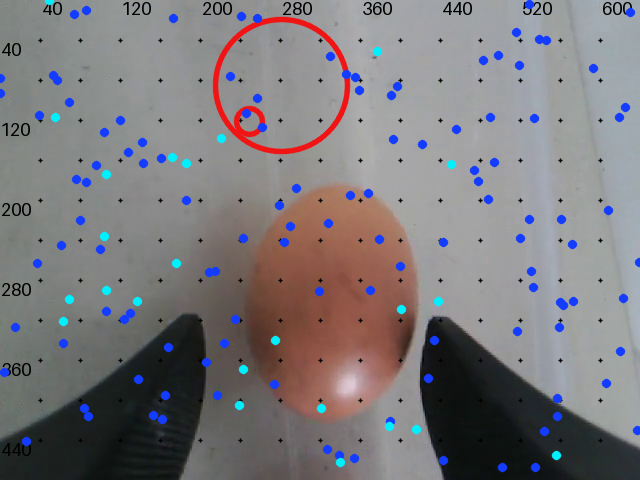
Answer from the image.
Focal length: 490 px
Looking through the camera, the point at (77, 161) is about 12.0 cm away.
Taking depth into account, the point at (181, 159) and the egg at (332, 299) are 5.9 cm apart.
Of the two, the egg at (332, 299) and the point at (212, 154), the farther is the point at (212, 154).
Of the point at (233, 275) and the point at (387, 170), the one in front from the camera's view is the point at (233, 275).
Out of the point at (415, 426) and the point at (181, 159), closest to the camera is the point at (181, 159).
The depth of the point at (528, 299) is 21.3 cm.
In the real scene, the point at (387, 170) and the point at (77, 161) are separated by 10.0 cm, point to point.
